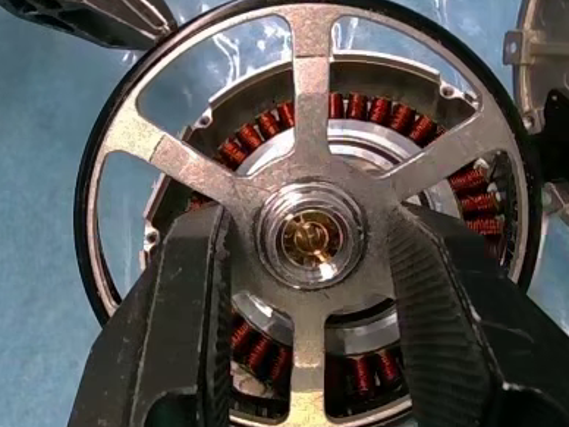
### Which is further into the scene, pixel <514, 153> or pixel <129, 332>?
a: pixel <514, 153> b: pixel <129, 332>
a: pixel <514, 153>

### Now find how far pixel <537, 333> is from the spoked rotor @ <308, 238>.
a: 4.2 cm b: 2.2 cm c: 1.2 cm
a: 4.2 cm

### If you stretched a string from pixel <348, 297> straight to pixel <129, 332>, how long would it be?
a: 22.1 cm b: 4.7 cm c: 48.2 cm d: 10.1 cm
b: 4.7 cm

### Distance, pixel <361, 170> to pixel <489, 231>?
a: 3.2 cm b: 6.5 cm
a: 3.2 cm

